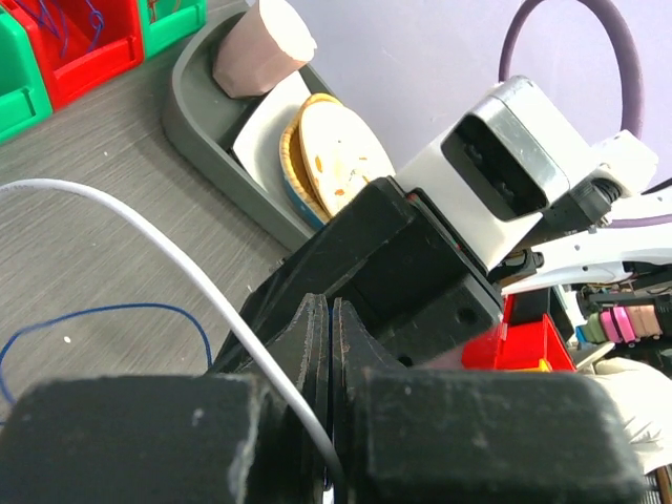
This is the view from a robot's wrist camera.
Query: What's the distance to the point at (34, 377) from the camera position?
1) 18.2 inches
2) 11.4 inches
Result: 2
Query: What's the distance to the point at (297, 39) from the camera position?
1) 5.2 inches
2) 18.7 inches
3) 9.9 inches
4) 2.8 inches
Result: 2
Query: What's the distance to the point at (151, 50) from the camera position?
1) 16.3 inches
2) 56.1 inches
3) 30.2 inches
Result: 1
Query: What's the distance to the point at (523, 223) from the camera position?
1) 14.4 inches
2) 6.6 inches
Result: 2
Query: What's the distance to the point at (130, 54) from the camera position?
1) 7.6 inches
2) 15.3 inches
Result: 2
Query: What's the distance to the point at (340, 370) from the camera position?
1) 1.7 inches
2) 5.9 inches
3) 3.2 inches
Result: 3
